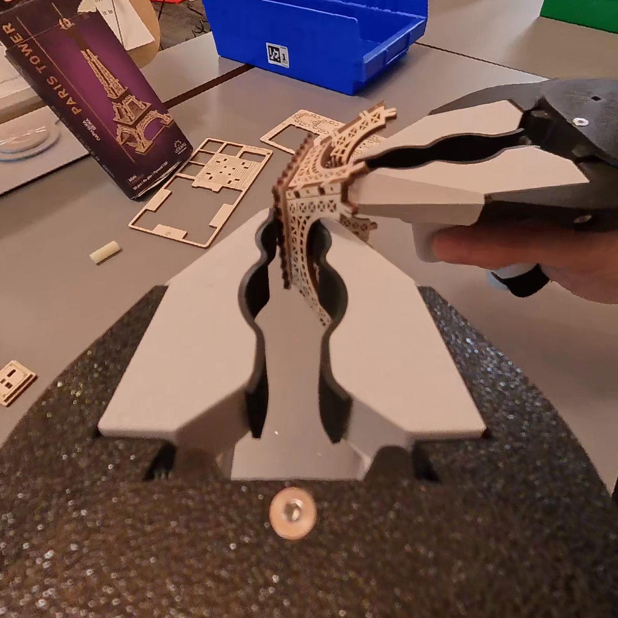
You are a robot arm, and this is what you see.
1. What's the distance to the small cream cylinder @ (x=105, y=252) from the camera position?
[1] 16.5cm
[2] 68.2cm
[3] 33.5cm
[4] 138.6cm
[3] 33.5cm
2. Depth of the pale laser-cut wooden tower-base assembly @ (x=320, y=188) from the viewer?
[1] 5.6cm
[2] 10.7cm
[2] 10.7cm
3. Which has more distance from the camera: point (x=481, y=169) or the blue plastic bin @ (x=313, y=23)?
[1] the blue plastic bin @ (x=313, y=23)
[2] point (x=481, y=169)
[1] the blue plastic bin @ (x=313, y=23)
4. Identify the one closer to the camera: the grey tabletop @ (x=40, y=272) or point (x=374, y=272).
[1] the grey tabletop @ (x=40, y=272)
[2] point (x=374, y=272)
[2] point (x=374, y=272)
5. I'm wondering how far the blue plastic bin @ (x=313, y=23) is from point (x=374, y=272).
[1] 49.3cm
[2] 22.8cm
[1] 49.3cm
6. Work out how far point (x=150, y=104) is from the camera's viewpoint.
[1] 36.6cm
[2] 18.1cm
[1] 36.6cm
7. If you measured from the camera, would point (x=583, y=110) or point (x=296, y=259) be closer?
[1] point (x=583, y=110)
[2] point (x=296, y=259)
[2] point (x=296, y=259)
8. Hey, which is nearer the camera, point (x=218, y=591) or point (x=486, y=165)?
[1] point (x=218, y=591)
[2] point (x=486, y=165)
[1] point (x=218, y=591)
